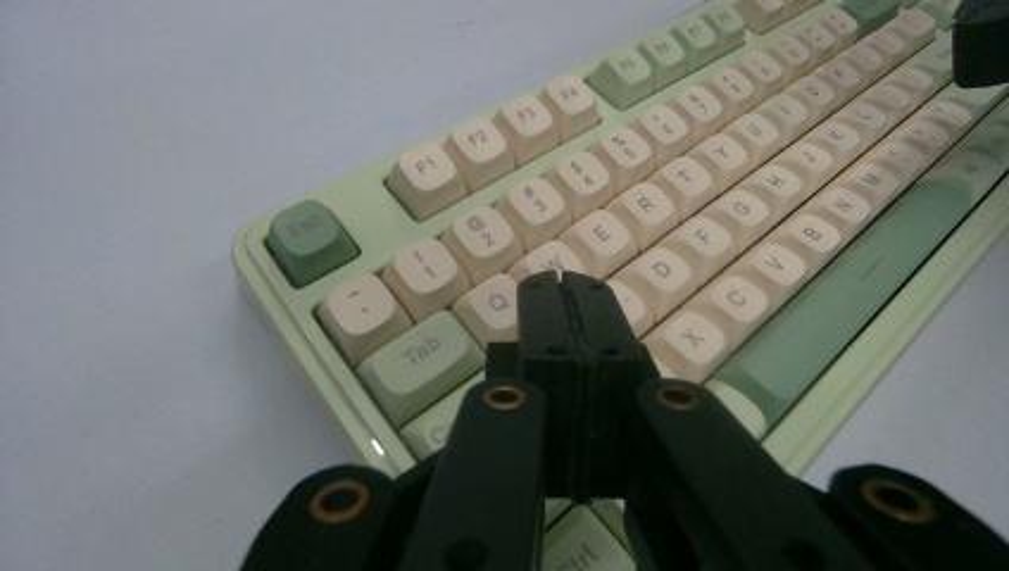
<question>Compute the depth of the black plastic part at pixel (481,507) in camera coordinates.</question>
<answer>60 millimeters</answer>
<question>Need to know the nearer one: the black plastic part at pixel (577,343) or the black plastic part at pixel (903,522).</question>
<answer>The black plastic part at pixel (903,522)</answer>
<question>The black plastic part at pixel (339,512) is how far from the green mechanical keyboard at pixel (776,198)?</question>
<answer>154 millimeters</answer>
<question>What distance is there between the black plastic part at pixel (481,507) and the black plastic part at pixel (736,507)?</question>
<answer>29 millimeters</answer>
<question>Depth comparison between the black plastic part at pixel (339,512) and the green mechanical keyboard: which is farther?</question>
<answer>The green mechanical keyboard</answer>
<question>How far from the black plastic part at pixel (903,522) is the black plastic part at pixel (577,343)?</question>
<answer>49 millimeters</answer>
